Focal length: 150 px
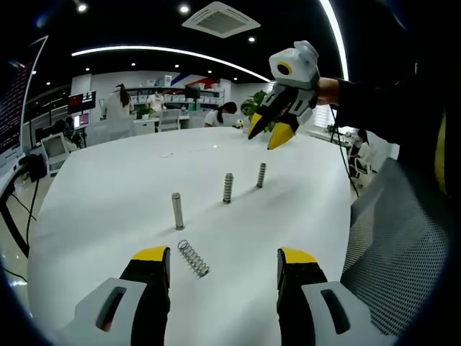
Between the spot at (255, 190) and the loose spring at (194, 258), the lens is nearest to the loose spring at (194, 258).
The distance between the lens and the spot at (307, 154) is 74.1 cm.
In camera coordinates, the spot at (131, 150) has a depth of 58.1 cm.
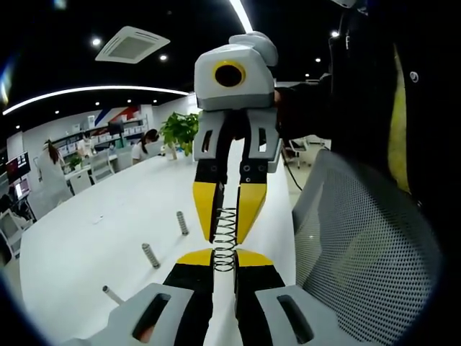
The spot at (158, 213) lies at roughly 41.0 cm from the camera.
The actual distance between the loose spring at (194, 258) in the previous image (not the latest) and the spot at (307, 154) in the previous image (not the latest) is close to 78.3 cm.
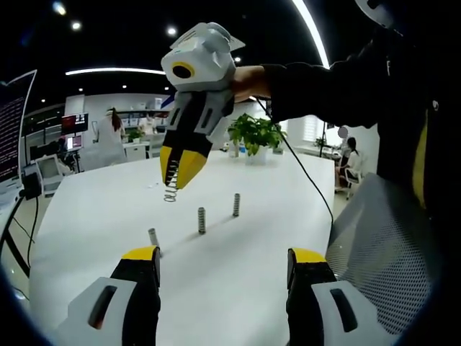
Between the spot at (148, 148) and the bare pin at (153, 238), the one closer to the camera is the bare pin at (153, 238).
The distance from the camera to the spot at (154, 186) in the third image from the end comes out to 32.5 cm.
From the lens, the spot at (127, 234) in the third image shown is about 26.1 cm away.
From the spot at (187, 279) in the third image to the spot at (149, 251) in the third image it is 13.4 cm.
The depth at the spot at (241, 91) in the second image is 12.4 cm.
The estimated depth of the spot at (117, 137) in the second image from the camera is 400.5 cm.
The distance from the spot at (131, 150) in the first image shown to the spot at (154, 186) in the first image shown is 39.3 cm.
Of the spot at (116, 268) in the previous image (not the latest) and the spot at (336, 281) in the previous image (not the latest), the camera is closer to the spot at (336, 281) in the previous image (not the latest).
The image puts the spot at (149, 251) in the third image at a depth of 9.2 cm.
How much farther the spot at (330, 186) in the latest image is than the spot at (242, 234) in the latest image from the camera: 31.4 cm.
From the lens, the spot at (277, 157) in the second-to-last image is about 12.4 cm away.
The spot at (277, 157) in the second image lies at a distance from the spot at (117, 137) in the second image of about 554.2 cm.
